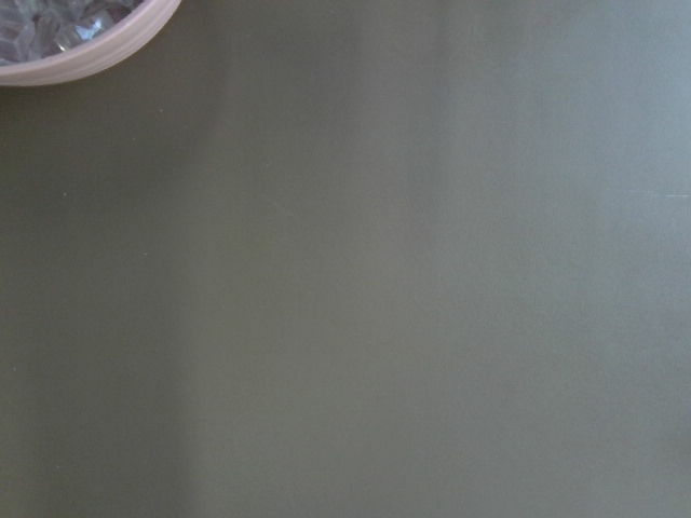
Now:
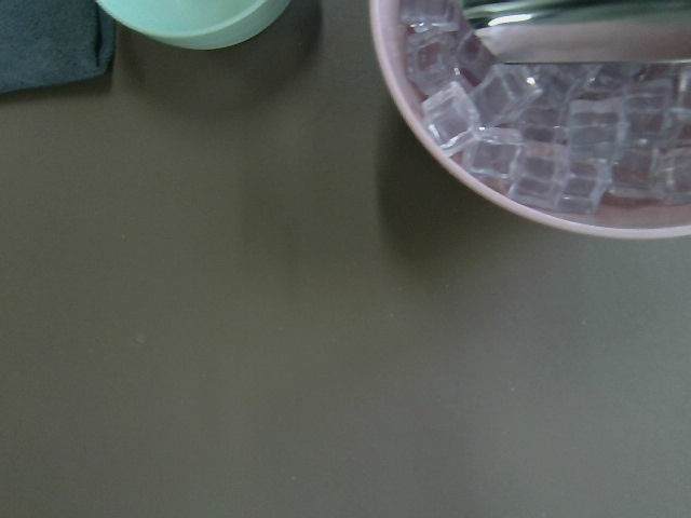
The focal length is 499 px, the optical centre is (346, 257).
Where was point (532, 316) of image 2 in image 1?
[32, 182]
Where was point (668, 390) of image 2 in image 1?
[156, 254]
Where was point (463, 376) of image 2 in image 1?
out of view
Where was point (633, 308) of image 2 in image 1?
[129, 179]
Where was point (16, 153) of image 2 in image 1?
out of view
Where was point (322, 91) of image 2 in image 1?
out of view
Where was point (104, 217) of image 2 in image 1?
out of view
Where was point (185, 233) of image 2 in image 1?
out of view
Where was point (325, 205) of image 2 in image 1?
out of view
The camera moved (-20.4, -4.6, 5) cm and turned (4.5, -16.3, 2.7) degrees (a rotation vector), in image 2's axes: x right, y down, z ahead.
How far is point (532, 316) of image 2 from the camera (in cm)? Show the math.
Match in image 1: (32, 182)
Lens distortion: small
Corrected for the turn = (32, 182) rotated by (-4.5, 16.3, -2.7) degrees = (204, 238)
Disparity in x = 204 - 532 = -328 px
Pixels from centre = 204 - 346 = -142 px
Depth = (focal length × move right - pixels from centre × move ahead) / disparity = (499 × (-20.4) - (-142) × 5) / (-328) = (-10179.6 - (-710)) / (-328) = -9469.6 / (-328) = 28.9 cm
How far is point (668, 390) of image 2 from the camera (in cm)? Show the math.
Match in image 1: (156, 254)
Lens distortion: small
Corrected for the turn = (156, 254) rotated by (-4.5, 16.3, -2.7) degrees = (307, 298)
Disparity in x = 307 - 668 = -361 px
Pixels from centre = 307 - 346 = -39 px
Depth = (focal length × move right - pixels from centre × move ahead) / disparity = (499 × (-20.4) - (-39) × 5) / (-361) = (-10179.6 - (-195)) / (-361) = -9984.6 / (-361) = 27.7 cm
